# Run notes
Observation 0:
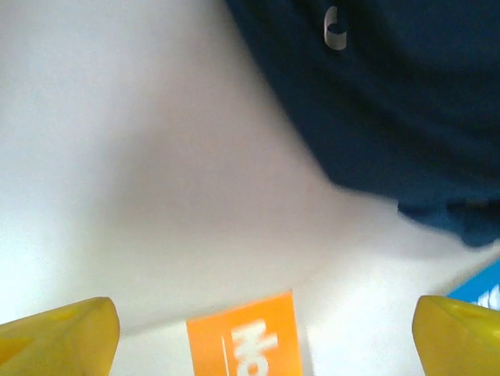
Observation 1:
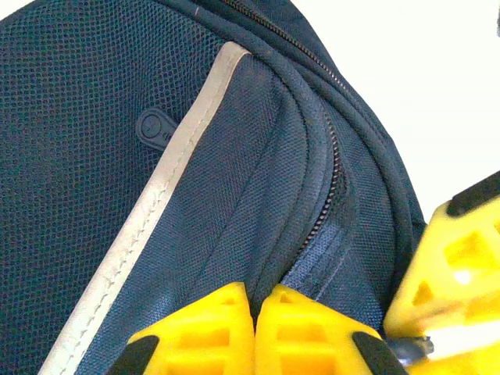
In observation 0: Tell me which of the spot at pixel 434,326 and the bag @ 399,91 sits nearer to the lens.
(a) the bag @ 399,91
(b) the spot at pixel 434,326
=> b
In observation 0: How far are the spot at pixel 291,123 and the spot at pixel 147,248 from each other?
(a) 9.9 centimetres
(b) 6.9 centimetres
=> a
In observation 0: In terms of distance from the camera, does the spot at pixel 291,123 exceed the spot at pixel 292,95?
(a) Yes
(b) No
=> a
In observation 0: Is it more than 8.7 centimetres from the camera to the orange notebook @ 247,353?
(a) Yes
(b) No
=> a
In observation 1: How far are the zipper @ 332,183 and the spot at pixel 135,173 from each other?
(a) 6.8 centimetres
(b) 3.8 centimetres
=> a
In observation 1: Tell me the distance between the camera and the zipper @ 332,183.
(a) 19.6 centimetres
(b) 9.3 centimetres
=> b
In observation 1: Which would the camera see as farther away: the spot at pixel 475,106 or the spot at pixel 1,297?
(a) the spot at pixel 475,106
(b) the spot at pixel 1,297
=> a
